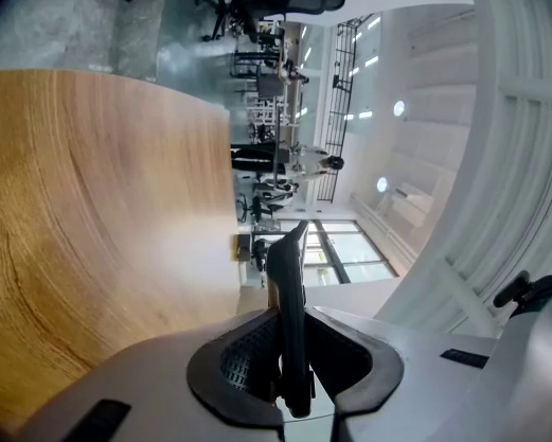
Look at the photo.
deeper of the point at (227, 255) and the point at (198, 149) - the point at (227, 255)
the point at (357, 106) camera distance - 5.03 metres
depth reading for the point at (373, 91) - 4.49 metres
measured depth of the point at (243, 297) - 2.73 metres
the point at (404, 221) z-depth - 4.33 metres
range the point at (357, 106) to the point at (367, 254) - 5.59 metres
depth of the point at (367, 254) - 4.63 metres
